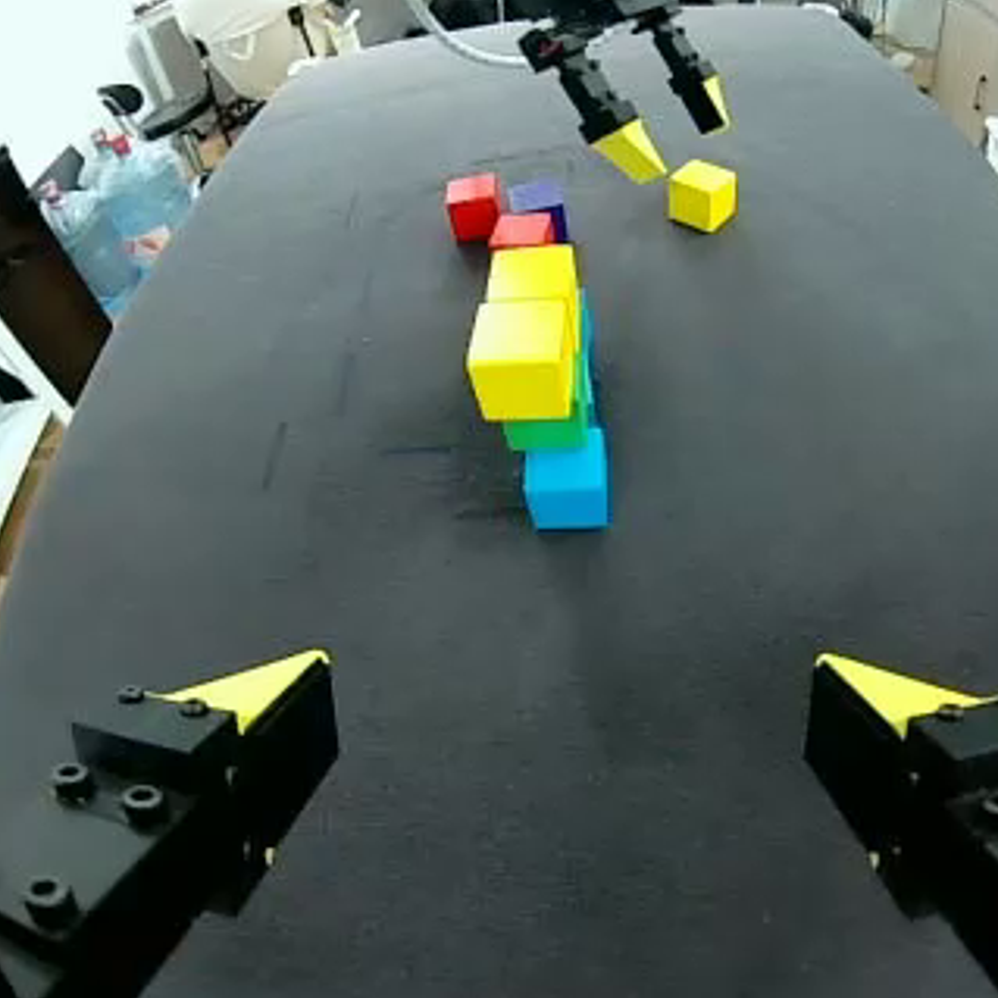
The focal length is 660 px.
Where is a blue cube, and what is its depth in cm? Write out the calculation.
Location: (561, 480)
Edge pixels: (524, 483), (605, 478)
Size in the image = sqrt((605 - 524)^2 + (483 - 478)^2) = 81 px
Physical size: about 3.1 cm
Depth = focal length * physical size / size in the image = 660 * 3.1 / 81 = 25.3 cm
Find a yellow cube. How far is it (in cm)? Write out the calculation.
Location: (520, 345)
Edge pixels: (520, 301), (520, 420)
Size in the image = 420 - 301 = 119 px
Physical size: about 4.0 cm
Depth = focal length * physical size / size in the image = 660 * 4.0 / 119 = 22.2 cm
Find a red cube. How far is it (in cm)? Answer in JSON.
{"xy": [470, 192], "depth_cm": 38.6}
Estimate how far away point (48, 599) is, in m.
0.265
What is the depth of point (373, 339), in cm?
35.7
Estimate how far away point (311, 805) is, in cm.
20.2
